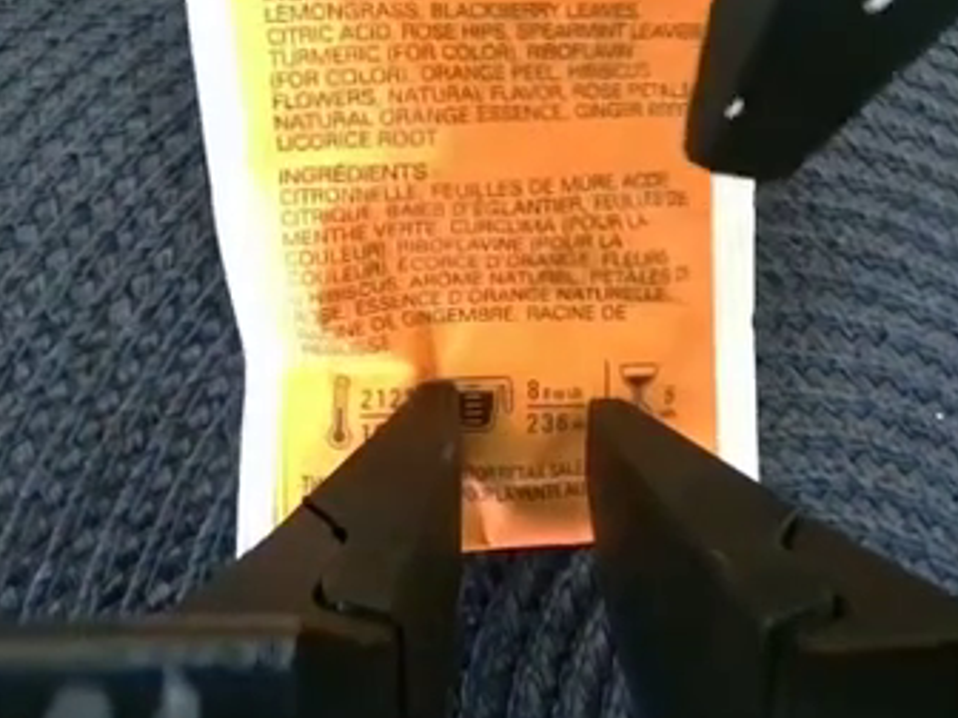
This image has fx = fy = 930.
How far is the orange-and-white paper tea sachet at (480, 220) from me, looking through this camera? Give it in meters. No need to be exact. Reply in plain English.
=> Maybe 0.10 m.
Would you say the end effector should go up or down, in its camera view, to point directly at the orange-and-white paper tea sachet at (480, 220)? Reply in plain English.
=> Up in the wrist-cam view.
